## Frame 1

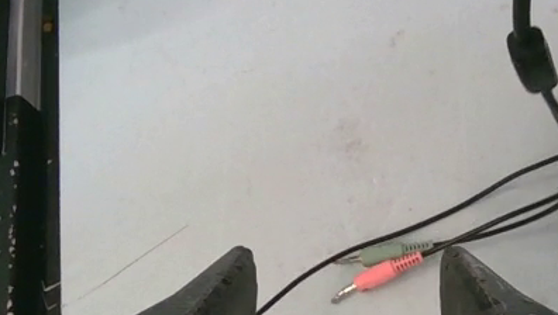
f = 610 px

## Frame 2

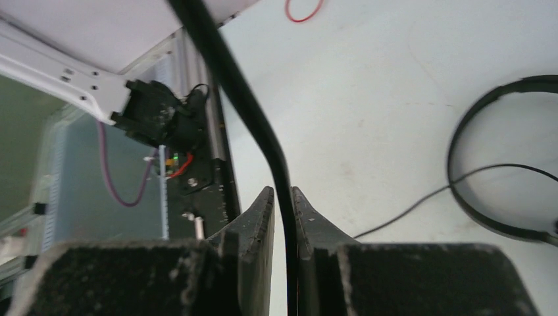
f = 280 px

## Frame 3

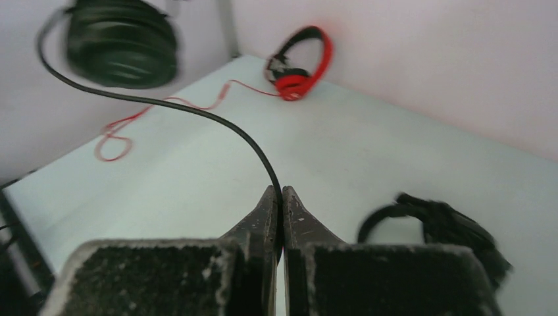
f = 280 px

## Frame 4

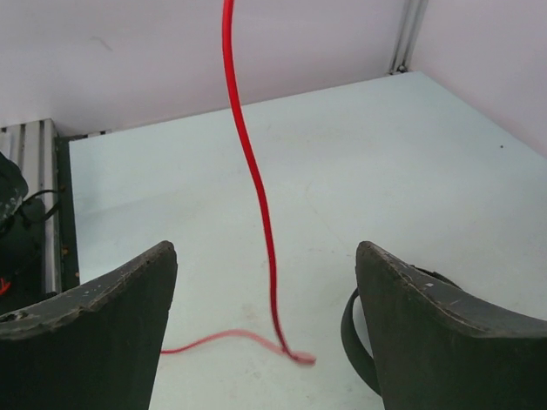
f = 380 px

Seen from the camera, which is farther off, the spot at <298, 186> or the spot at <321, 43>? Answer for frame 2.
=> The spot at <321, 43>.
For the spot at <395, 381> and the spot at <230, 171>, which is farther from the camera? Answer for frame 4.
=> The spot at <230, 171>.
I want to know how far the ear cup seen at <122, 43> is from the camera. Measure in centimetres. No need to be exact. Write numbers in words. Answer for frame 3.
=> Eighteen centimetres.
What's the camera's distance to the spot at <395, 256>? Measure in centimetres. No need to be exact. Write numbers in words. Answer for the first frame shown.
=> Twenty-eight centimetres.
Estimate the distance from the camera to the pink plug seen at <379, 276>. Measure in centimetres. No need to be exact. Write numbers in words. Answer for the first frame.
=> Twenty-seven centimetres.
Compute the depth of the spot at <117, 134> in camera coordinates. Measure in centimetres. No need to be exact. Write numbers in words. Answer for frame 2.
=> Sixty-four centimetres.
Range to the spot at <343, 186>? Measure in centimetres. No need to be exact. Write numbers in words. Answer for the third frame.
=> Fifty-two centimetres.
